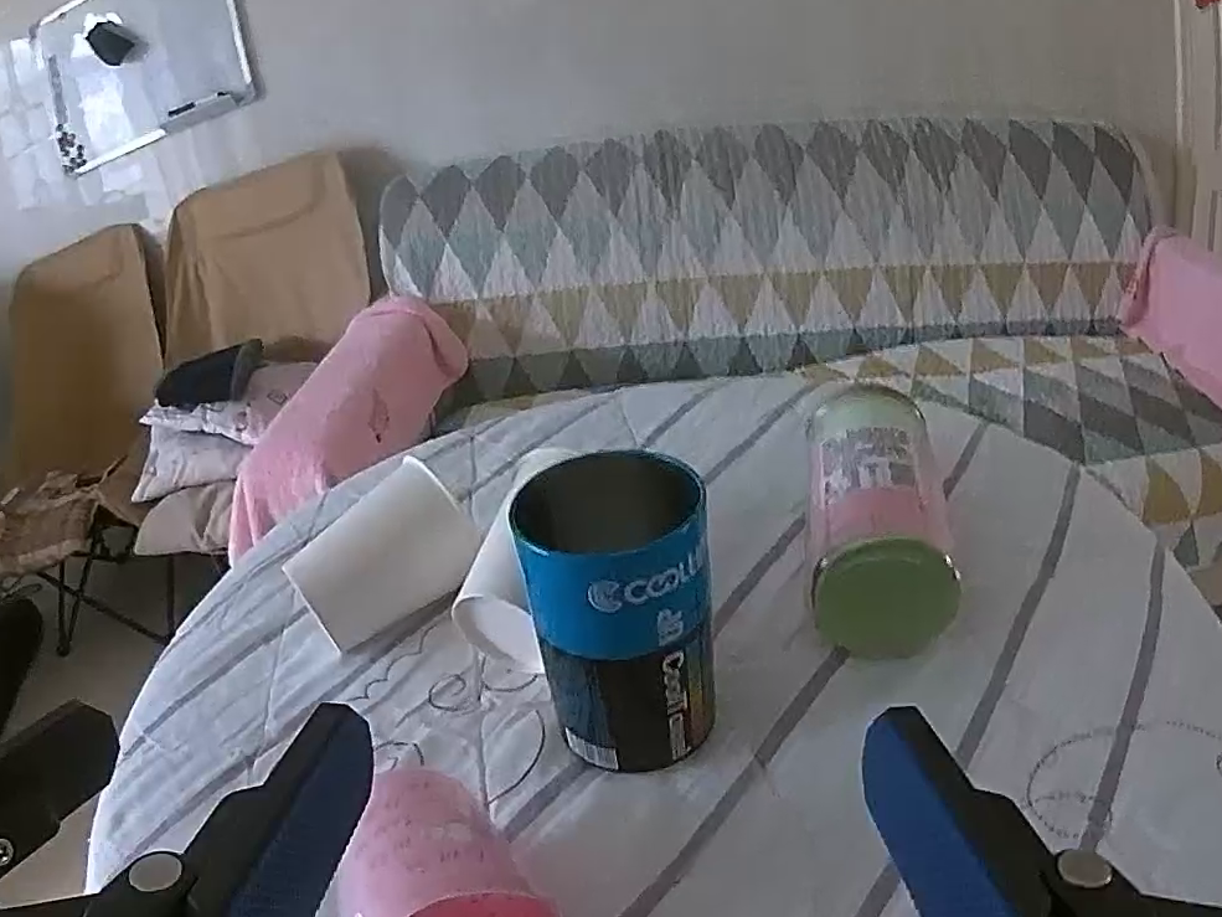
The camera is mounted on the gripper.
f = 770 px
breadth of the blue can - 0.060 meters.
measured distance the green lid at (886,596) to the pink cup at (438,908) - 0.207 meters.
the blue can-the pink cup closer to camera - The pink cup.
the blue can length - 0.120 meters.
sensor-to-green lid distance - 0.296 meters.
